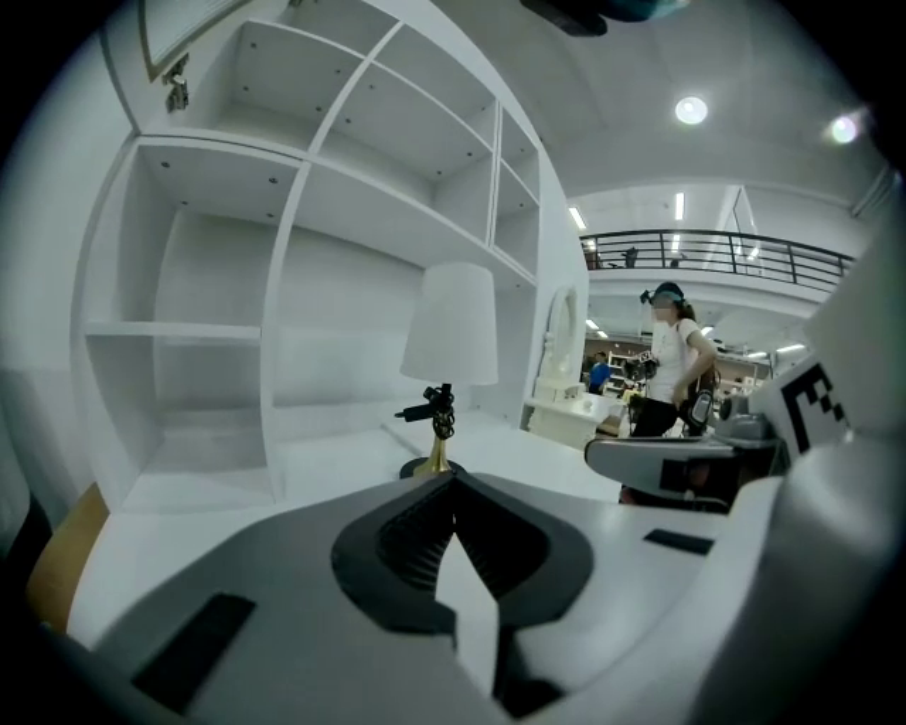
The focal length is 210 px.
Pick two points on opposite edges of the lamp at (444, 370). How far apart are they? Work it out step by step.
Real size ≈ 14.7 cm
Endpoints: (401, 367), (497, 375)
Size in the image = sqrt((497 - 401)^2 + (375 - 367)^2) = 96 px
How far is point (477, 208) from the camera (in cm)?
49.0
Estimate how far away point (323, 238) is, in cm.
44.1
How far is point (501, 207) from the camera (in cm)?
70.5
